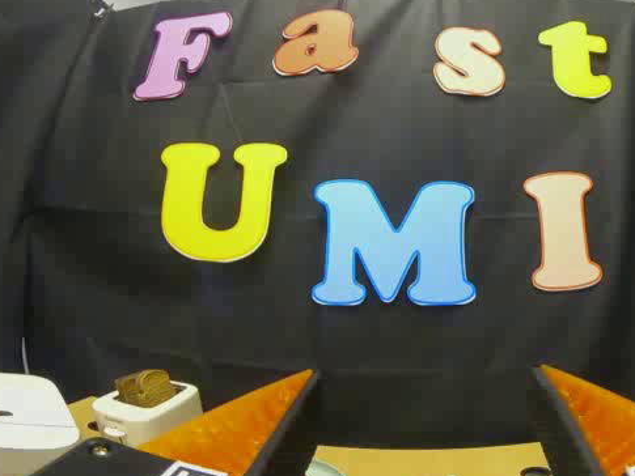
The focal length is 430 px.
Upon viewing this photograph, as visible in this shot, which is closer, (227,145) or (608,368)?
(608,368)

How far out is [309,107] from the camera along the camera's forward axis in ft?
3.203

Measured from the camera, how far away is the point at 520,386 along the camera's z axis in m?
0.764

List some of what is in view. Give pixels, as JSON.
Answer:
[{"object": "cooker", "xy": [1, 428]}]

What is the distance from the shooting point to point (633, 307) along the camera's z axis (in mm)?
717

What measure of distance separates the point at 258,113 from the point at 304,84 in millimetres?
141

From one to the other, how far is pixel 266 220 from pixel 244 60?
507 millimetres

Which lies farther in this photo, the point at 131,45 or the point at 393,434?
the point at 131,45

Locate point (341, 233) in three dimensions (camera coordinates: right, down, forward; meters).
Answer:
(0.050, -0.011, 0.902)

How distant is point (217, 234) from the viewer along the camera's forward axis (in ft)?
3.127

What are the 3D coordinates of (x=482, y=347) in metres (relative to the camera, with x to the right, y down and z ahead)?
(0.330, 0.267, 0.800)

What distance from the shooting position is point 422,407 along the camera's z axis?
805 mm

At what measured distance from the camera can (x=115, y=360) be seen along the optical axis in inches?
38.71

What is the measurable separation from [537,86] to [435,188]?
42.1cm

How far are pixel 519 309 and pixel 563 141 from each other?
1.525 ft

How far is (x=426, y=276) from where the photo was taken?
0.850 metres

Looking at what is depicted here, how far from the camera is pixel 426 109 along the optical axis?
0.921 m
